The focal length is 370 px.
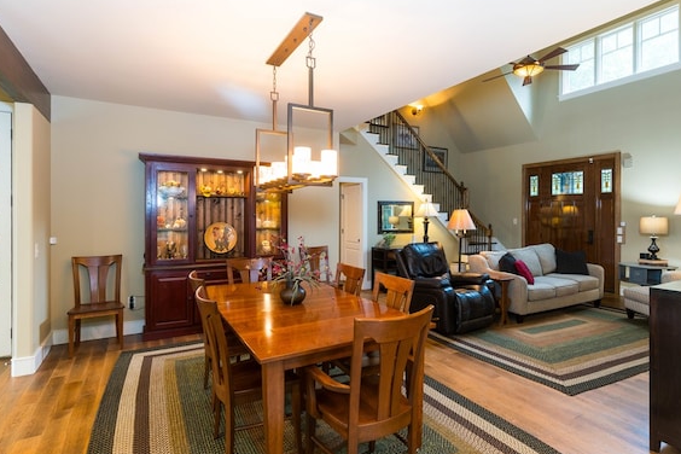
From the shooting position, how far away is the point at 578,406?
2618 mm

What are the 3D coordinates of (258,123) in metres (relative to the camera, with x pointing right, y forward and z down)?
(-1.10, 5.00, -1.40)

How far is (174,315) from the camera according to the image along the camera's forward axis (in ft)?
14.0

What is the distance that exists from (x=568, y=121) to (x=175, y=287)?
7276 millimetres

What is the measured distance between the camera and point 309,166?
100 inches

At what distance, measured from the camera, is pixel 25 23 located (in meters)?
2.54

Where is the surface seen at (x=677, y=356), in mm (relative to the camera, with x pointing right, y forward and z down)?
(1903, 2007, 731)

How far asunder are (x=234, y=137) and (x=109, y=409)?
337 centimetres

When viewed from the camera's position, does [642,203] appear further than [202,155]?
Yes

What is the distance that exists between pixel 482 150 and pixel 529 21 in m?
6.71

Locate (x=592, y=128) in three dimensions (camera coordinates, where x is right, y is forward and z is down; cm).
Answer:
(456, 649, -178)

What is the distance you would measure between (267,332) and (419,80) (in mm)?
2711

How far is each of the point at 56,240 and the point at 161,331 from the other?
149 centimetres

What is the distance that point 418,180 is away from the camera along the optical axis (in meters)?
7.94

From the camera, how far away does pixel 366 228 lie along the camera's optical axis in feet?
22.6

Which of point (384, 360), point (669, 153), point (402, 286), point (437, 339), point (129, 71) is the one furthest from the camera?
point (669, 153)

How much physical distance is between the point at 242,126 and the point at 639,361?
16.9 feet

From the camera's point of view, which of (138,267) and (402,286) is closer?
(402,286)

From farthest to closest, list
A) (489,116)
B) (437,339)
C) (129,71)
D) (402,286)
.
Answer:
(489,116)
(437,339)
(129,71)
(402,286)

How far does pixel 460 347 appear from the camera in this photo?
3.84m

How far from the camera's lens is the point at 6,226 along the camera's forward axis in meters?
3.54

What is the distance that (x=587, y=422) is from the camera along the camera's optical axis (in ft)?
7.92

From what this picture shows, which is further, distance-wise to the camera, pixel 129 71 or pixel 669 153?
pixel 669 153
